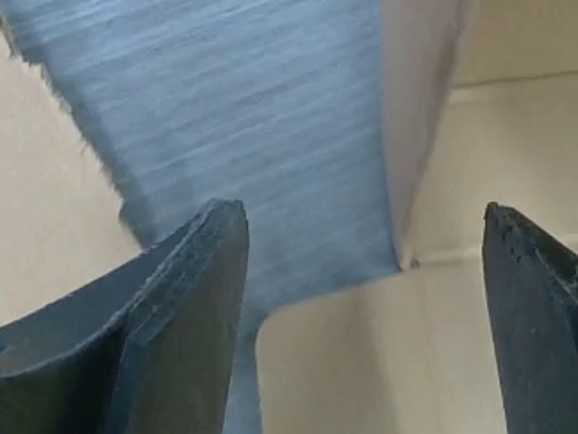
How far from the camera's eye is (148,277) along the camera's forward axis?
107mm

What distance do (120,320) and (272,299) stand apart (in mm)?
143

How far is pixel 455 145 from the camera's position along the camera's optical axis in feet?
0.770

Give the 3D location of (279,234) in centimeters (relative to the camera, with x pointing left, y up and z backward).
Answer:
(0.3, -0.5, -23.6)

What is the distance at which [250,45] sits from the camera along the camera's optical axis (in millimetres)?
252

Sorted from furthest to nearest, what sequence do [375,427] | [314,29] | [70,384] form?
[314,29] → [375,427] → [70,384]

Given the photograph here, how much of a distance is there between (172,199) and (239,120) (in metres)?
0.035

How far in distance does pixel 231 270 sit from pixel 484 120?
0.132 metres

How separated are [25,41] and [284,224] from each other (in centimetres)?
11.8

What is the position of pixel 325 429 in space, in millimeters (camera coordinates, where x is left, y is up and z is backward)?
(-12, -64, -222)

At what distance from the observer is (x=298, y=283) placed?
232 mm

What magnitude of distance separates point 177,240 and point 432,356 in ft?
0.401

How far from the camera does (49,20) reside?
0.264 meters

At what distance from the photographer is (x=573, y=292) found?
0.094 metres

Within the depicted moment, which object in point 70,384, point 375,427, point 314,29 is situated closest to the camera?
point 70,384

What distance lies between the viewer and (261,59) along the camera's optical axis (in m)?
0.250

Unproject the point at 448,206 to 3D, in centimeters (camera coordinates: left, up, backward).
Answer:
(-5.3, 0.4, -23.1)

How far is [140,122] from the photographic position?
0.251 m

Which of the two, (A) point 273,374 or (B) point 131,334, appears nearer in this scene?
(B) point 131,334

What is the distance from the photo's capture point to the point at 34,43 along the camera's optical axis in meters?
0.262

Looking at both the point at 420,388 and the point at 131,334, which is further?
the point at 420,388

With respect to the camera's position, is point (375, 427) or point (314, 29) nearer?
point (375, 427)

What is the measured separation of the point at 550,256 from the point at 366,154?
0.133 meters
